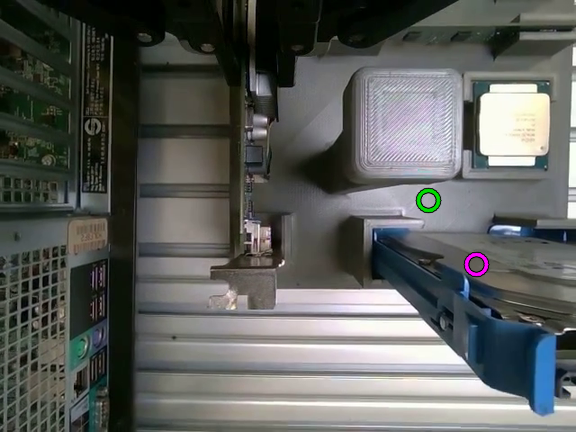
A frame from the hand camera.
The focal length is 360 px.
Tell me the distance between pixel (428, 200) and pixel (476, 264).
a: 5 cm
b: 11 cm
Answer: b
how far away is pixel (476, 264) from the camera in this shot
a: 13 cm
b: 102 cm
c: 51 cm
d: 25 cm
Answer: a
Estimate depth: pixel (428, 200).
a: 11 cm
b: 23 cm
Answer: b
